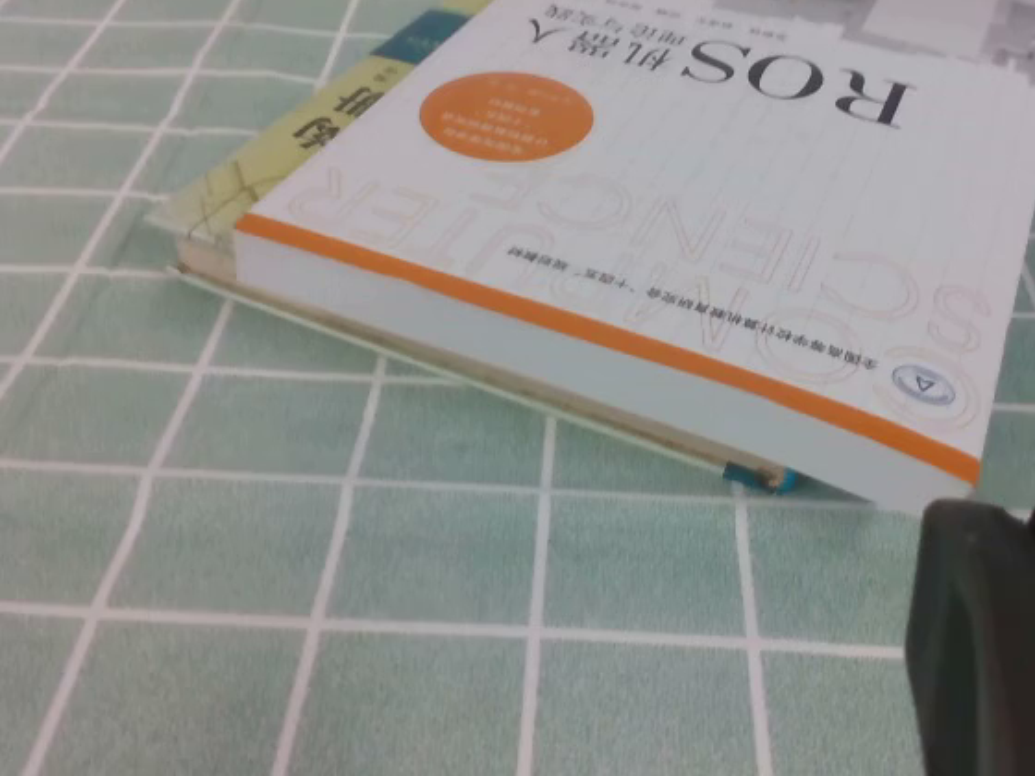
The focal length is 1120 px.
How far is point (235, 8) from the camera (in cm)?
48.3
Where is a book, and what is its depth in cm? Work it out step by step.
Position in the image: (705, 193)
Opposite edges: (380, 101), (1021, 257)
Size in the image = √((1021 − 380)² + (257 − 101)²) = 660 px
Real size ≈ 19.0 cm
Distance = focal length × real size ÷ size in the image = 1120 × 19.0 ÷ 660 = 32.2 cm
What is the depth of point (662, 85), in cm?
35.5
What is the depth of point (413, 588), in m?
0.260
